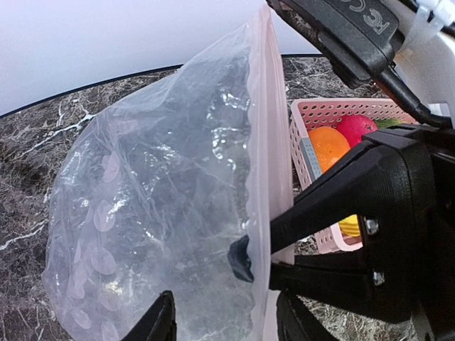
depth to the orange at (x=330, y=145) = 30.0 centimetres
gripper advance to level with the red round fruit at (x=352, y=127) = 26.1 centimetres
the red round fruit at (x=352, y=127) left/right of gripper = right
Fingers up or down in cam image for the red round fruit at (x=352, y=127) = up
